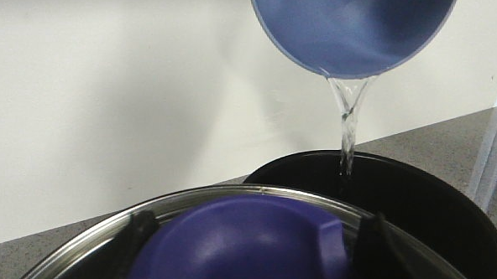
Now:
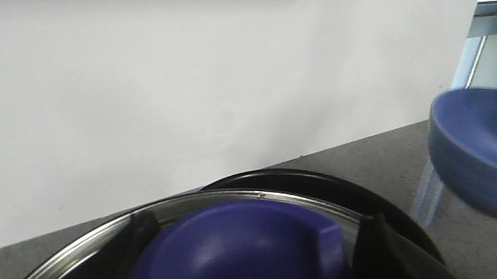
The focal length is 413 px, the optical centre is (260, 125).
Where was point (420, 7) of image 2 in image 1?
out of view
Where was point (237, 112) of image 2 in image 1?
[288, 102]
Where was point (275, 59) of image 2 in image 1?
hidden
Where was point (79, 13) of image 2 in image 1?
[147, 11]
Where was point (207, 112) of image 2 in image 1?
[260, 102]
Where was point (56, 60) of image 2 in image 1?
[127, 54]
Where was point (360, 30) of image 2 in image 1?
hidden
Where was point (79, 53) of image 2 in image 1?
[147, 47]
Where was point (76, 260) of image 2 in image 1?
moved
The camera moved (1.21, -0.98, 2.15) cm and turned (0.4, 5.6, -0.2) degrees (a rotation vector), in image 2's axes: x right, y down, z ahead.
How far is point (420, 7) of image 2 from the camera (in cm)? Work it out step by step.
Same point in image 1: out of view, so can't triangulate
Depth by eye ≈ 62.6 cm
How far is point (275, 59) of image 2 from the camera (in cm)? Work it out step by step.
Same point in image 1: hidden, so can't triangulate
Depth by eye ≈ 51.4 cm
